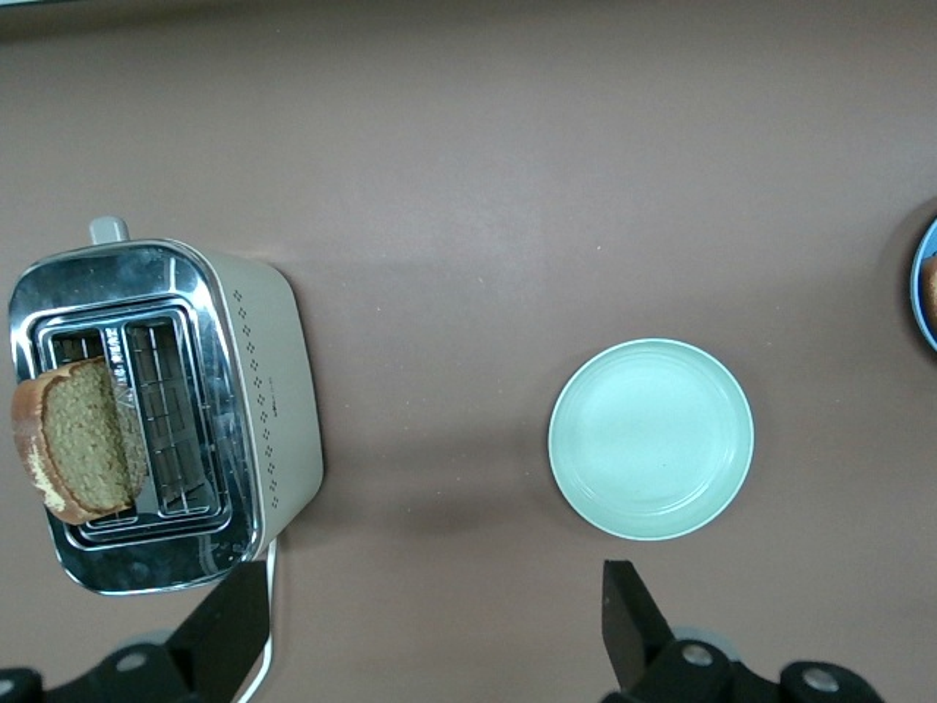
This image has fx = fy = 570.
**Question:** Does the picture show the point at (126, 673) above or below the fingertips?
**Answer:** below

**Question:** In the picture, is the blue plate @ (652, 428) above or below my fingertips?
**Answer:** above

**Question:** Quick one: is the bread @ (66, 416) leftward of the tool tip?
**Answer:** yes

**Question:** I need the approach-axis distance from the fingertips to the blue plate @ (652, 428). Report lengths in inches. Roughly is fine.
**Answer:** 16 in

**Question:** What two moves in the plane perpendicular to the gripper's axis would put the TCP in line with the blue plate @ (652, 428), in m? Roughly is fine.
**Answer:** right: 0.19 m / down: 0.04 m

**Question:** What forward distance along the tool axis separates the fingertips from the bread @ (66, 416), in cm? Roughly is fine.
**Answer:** 20 cm

